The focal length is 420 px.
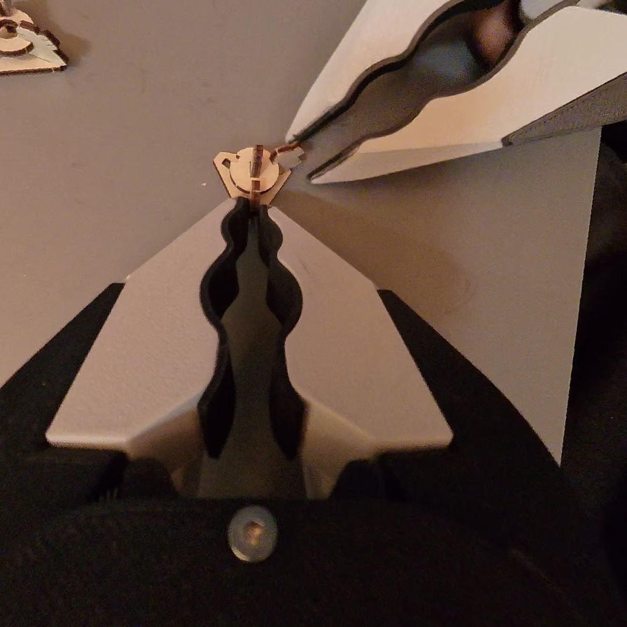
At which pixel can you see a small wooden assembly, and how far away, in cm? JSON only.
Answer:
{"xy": [250, 175], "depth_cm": 14.0}

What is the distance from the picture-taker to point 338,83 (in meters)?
0.132

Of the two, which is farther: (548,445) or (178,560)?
(548,445)

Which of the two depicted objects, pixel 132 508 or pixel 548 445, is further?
pixel 548 445

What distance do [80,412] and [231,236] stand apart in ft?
0.203

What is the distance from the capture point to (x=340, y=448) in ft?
0.238

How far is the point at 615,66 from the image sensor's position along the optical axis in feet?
0.394

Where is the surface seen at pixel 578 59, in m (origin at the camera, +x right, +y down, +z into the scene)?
(0.075, -0.074, 0.121)

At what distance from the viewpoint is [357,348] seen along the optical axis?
0.084 meters

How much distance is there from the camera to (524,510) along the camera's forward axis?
0.065 meters

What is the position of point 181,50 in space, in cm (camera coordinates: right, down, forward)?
(-5.3, -10.5, 14.6)

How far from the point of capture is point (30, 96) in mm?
125

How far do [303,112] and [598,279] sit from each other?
0.189 metres

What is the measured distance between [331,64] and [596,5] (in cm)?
8.4

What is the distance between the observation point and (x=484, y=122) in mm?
131

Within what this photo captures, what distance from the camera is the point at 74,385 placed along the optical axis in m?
0.070
